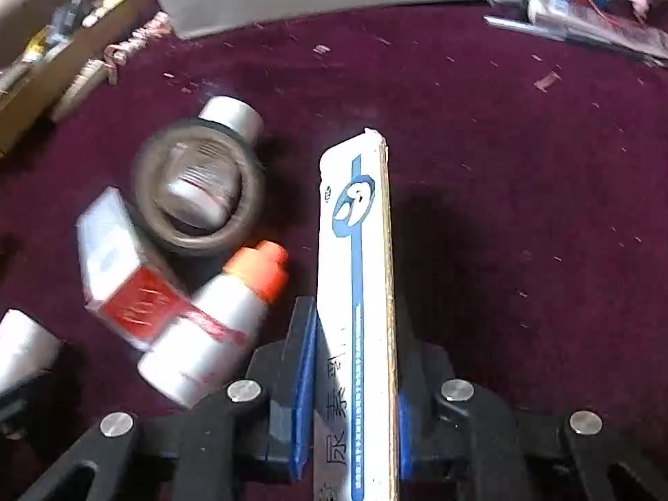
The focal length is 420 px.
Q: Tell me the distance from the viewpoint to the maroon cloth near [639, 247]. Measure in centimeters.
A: Around 13.7 centimeters.
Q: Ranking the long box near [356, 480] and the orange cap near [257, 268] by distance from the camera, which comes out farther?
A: The orange cap.
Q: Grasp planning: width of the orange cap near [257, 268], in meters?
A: Around 0.022 meters.
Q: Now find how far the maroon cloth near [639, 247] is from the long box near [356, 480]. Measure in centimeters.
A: Around 13.4 centimeters.
